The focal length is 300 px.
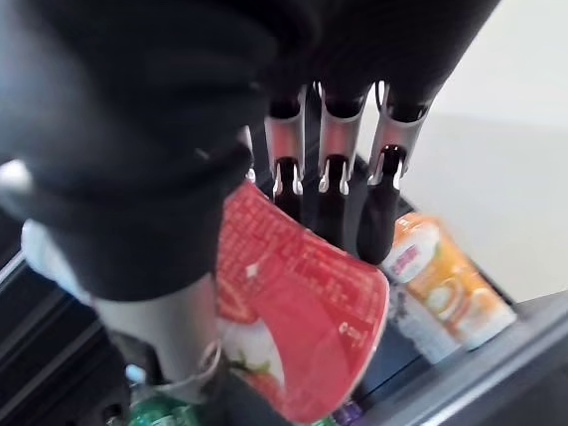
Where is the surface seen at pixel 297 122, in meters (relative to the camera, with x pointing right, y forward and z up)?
(0.006, 0.140, 0.042)

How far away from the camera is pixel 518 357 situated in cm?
17.8

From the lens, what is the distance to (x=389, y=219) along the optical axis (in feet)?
0.449

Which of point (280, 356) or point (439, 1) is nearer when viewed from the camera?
point (439, 1)

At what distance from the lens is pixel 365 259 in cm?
14.4

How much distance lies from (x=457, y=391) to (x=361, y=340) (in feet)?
0.501

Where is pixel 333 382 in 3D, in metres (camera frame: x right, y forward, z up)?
(0.015, 0.092, -0.053)

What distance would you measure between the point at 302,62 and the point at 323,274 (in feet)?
0.210

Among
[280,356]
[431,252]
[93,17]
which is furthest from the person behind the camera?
[431,252]

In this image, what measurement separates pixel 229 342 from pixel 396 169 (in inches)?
3.79

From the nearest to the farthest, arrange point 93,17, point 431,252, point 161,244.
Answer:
point 93,17 → point 161,244 → point 431,252

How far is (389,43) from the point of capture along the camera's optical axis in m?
0.072

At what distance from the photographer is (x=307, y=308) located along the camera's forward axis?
9.6 cm

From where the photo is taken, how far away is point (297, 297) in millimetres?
97

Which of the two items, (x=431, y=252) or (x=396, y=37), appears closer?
(x=396, y=37)

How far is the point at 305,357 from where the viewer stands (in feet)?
0.304

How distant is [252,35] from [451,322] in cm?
31.5

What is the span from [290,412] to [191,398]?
3.1 centimetres

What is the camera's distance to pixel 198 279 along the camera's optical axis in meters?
0.070

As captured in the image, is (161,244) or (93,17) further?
(161,244)

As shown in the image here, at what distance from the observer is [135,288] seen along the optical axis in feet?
0.212

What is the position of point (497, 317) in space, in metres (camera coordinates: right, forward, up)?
(0.196, 0.268, -0.096)
